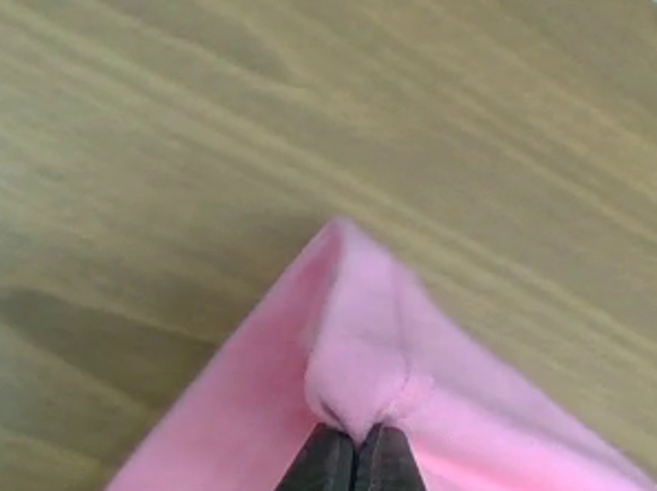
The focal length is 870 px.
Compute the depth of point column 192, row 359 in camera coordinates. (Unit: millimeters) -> 190mm
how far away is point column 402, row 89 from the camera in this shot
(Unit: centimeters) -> 21.0cm
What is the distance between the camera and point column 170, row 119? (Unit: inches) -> 7.6in
